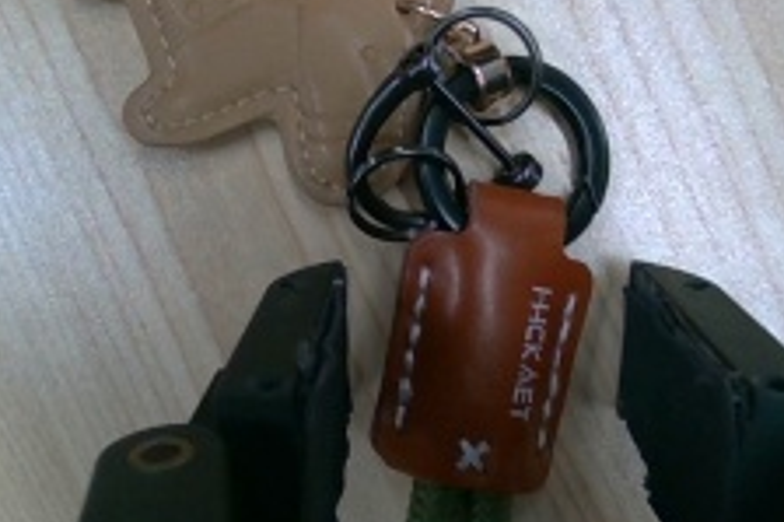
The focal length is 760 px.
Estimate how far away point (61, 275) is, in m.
0.114
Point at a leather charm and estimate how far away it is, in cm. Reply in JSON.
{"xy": [491, 296], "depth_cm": 9.8}
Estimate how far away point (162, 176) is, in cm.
11.2
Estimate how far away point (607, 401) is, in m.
0.111
